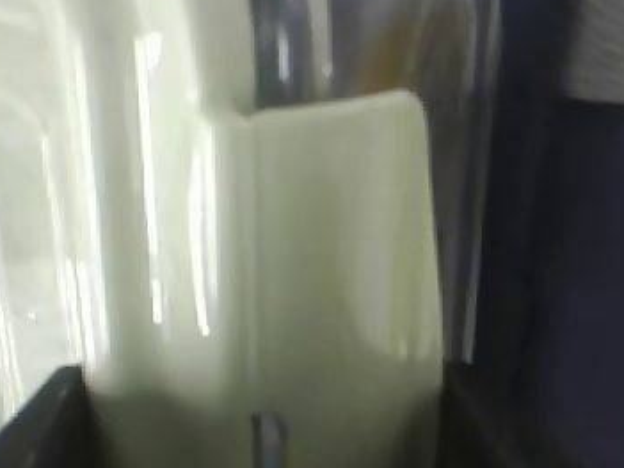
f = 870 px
The depth at point (144, 72) is 3 inches.
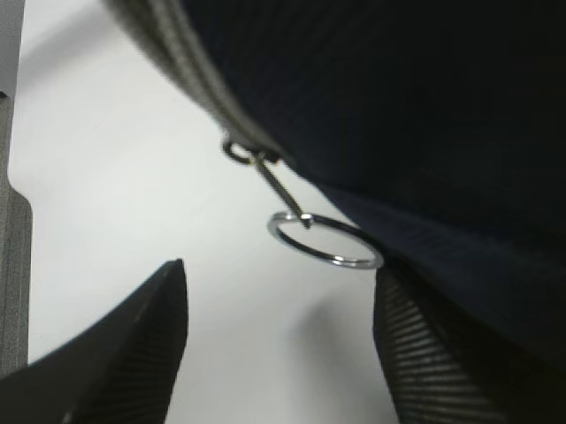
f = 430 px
The depth at point (178, 120) is 11 inches.
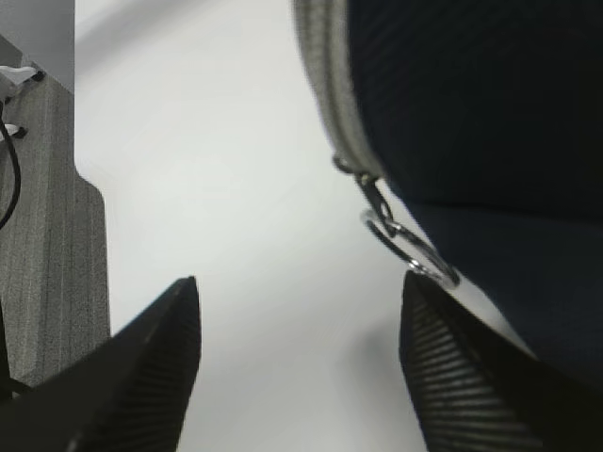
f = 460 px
The depth at point (196, 177) is 11 inches.
